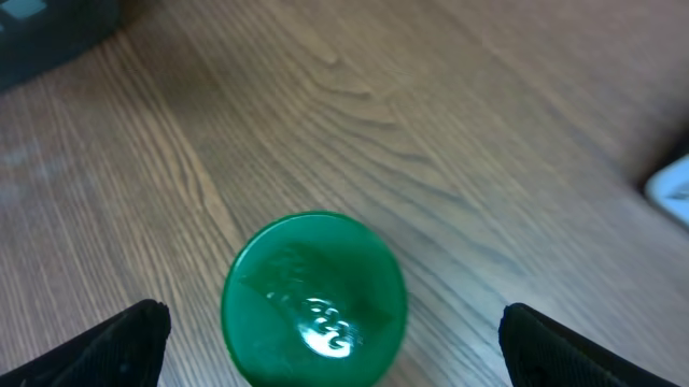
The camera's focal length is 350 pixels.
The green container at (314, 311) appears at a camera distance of 12 cm.
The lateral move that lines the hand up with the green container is 1 cm left.
